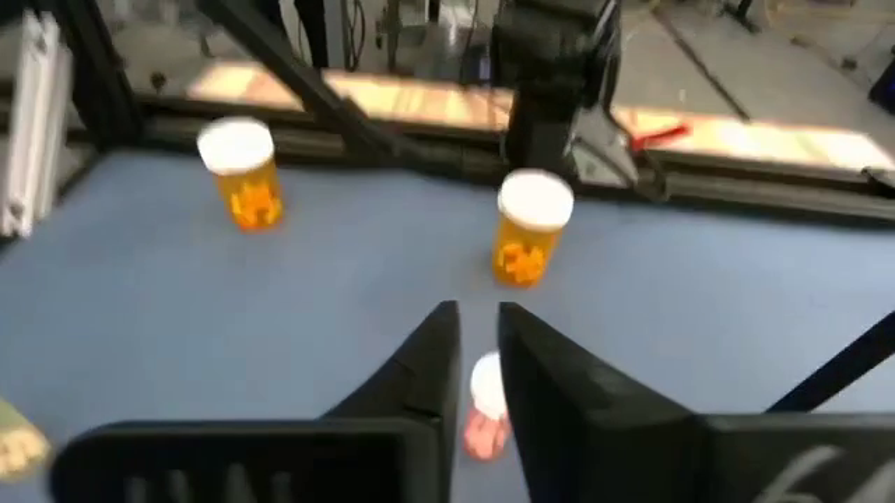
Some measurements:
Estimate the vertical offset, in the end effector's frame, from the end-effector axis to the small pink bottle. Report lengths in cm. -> I'd say 10.2 centimeters down.
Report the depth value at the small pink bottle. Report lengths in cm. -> The depth is 21.8 centimeters.
